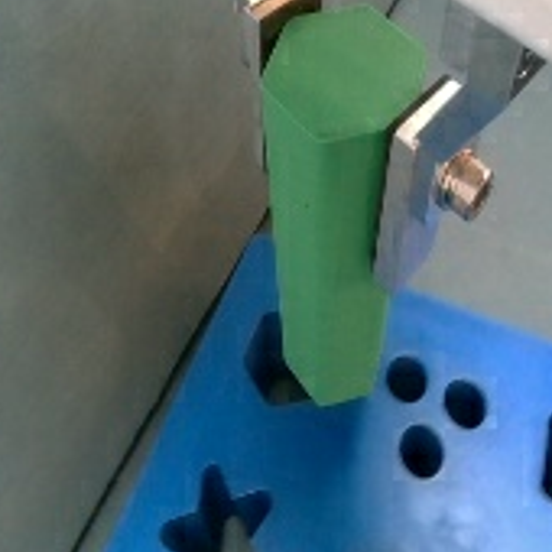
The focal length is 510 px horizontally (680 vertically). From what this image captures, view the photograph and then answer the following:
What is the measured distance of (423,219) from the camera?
0.403 feet

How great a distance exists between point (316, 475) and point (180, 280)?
13.3 centimetres

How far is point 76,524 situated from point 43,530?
15mm

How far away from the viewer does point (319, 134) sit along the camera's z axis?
0.11 meters

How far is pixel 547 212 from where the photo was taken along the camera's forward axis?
32.5 centimetres

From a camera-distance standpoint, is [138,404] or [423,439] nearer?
[423,439]

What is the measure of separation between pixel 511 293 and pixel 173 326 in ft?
0.66

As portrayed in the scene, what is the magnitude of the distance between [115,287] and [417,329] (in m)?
0.16

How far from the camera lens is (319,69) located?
122mm

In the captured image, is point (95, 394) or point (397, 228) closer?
point (397, 228)

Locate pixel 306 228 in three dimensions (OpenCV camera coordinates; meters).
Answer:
(0.008, -0.009, 0.132)

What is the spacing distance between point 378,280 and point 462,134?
4.0cm

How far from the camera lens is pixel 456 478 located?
0.20 metres

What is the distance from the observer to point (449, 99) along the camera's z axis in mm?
105

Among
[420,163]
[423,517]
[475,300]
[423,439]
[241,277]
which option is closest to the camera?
[420,163]

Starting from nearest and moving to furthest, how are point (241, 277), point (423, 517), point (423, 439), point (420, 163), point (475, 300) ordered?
point (420, 163) → point (423, 517) → point (423, 439) → point (241, 277) → point (475, 300)

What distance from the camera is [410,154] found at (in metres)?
0.11

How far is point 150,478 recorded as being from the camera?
21.9cm

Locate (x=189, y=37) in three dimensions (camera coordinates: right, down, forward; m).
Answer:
(-0.053, -0.111, 0.322)

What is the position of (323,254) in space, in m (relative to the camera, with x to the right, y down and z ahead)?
(0.013, -0.004, 0.134)

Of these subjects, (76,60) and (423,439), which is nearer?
(423,439)

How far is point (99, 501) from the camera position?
263mm

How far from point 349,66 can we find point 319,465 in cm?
13.2
